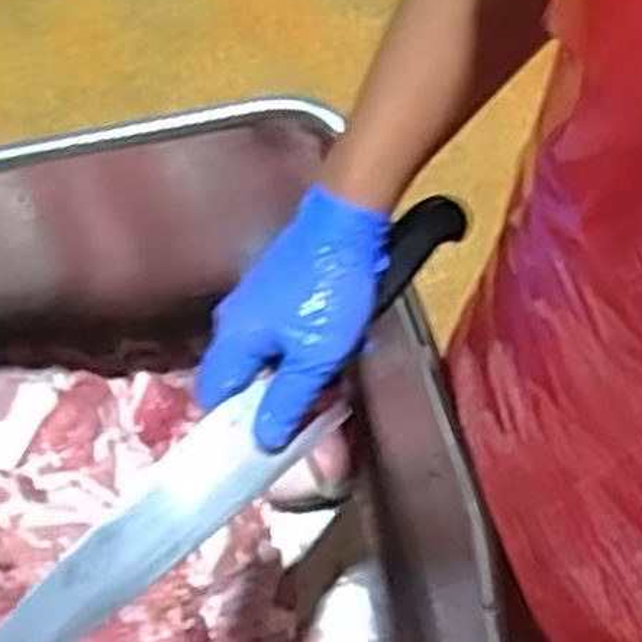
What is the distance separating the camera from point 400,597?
3.844 ft

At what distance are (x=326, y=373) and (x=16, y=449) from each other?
22.60 inches

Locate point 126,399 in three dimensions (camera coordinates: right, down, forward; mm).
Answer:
(-204, 81, 1173)

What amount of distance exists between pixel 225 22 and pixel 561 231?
1.290 meters

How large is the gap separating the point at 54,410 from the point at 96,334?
0.420 feet

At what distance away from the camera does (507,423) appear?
1.724 feet

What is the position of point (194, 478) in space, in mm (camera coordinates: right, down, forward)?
(-65, 81, 581)

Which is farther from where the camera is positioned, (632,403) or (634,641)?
(634,641)

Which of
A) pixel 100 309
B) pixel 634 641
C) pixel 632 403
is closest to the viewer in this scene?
pixel 632 403

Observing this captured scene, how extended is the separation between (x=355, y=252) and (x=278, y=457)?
4.58 inches

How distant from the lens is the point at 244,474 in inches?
23.16

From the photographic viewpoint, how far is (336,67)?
59.80 inches

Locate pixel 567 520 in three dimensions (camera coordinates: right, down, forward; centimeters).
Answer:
(10.5, 8.5, 49.2)

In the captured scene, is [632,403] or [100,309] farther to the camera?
[100,309]

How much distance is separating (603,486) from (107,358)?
860 mm

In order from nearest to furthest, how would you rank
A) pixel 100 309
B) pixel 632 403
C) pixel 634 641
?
1. pixel 632 403
2. pixel 634 641
3. pixel 100 309

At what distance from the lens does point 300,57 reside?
5.044 feet

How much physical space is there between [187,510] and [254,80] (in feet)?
3.445

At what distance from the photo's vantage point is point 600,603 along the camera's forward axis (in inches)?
19.71

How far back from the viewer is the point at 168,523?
0.576 metres

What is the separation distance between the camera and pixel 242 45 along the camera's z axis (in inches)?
61.09

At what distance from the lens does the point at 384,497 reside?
1060 mm
